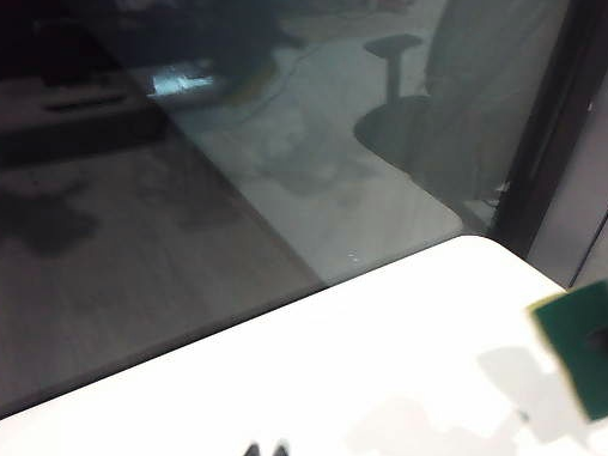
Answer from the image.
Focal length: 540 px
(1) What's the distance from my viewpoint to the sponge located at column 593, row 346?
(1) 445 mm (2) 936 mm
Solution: (1)
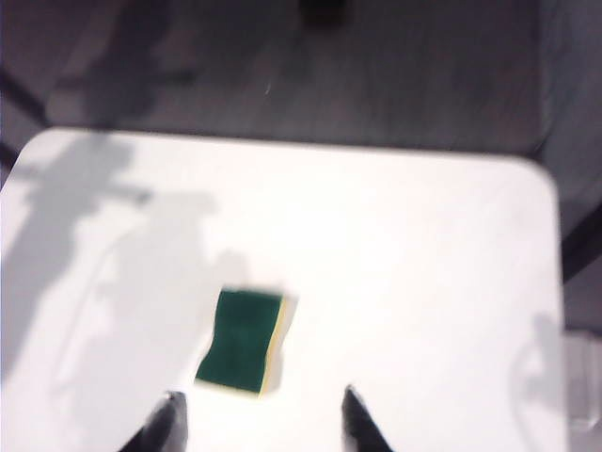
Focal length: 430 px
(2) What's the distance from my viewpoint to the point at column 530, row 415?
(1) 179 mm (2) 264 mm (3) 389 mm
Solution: (3)
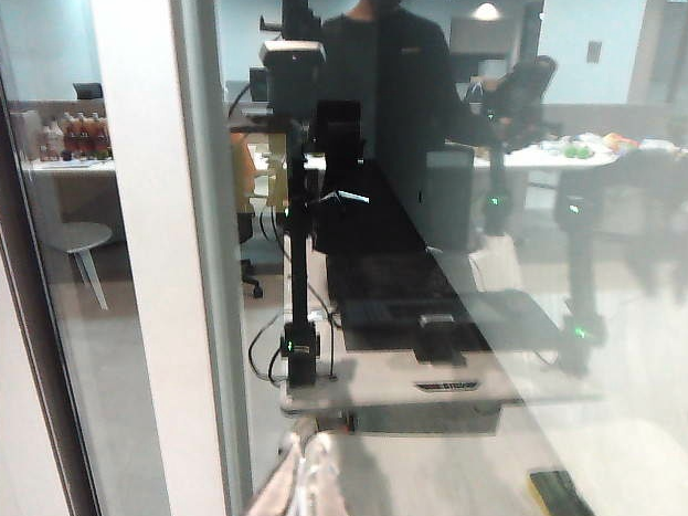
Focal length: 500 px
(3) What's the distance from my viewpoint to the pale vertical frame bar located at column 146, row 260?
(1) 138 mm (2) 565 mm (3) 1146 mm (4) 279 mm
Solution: (4)
